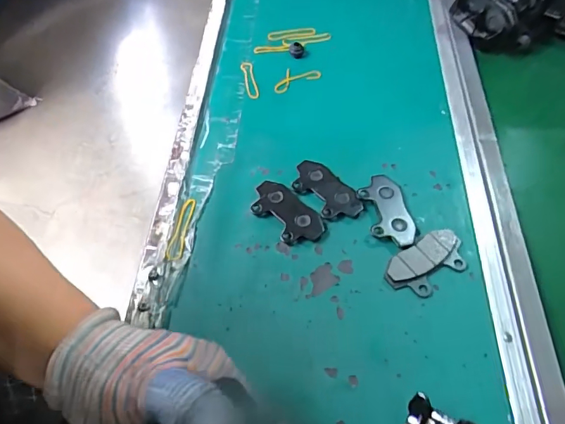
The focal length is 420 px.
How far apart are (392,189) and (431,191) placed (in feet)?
0.124

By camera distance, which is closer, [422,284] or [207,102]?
[422,284]

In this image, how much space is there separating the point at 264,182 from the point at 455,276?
0.183 m

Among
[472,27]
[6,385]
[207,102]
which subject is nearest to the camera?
[6,385]

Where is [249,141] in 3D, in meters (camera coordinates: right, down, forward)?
(-0.033, -0.072, 0.432)

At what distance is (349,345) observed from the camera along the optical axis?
1.037 ft

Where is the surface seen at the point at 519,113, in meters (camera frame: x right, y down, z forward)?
(0.251, -0.104, 0.446)

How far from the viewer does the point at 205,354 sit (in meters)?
0.235

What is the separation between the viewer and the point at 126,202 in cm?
131.3

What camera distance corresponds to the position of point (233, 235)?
1.197 feet

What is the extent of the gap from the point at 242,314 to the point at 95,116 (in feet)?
4.566

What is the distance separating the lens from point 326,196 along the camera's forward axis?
0.384 meters

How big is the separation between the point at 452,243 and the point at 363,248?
75mm

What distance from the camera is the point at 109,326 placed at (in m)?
0.240

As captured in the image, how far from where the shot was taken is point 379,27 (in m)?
0.587

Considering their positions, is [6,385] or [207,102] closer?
[6,385]

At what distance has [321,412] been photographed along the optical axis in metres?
0.289

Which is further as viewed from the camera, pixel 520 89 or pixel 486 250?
pixel 520 89

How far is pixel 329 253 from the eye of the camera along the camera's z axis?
0.358m

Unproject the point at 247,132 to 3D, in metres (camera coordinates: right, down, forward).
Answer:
(-0.036, -0.083, 0.439)

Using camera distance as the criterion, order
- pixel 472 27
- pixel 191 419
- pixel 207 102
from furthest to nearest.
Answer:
1. pixel 472 27
2. pixel 207 102
3. pixel 191 419

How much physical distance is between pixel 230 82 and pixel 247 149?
0.101m

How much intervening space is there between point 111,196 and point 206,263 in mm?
1071
